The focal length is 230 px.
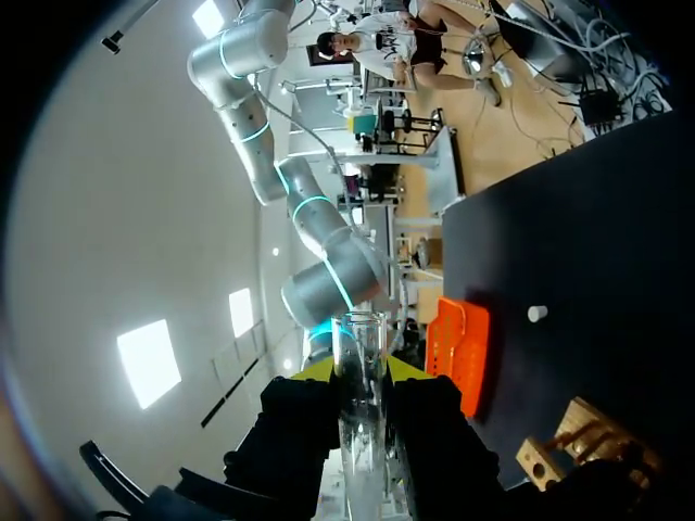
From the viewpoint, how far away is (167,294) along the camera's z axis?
149.3 centimetres

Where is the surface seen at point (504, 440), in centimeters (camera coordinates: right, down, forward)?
(27.1, 31.5, 27.9)

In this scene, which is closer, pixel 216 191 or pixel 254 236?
pixel 216 191

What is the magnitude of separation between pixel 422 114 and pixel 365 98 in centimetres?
98.5

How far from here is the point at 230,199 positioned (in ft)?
8.802

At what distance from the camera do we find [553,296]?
22.9 cm

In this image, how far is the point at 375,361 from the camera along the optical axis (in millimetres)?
90

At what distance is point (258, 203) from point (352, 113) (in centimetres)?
223.7

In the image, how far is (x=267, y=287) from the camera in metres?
3.826

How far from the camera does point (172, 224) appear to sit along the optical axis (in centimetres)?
155.6

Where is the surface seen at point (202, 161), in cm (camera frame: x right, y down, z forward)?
(-175.3, -123.8, 192.1)

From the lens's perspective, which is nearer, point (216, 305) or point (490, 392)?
point (490, 392)

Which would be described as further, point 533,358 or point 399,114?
point 399,114

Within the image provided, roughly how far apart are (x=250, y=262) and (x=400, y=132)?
3524 mm

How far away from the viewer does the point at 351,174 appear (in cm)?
498.9

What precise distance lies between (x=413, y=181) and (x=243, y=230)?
2.749 metres

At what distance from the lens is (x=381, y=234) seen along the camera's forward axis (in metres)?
2.052

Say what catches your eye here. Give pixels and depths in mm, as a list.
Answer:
- test tube (358,380): 89 mm
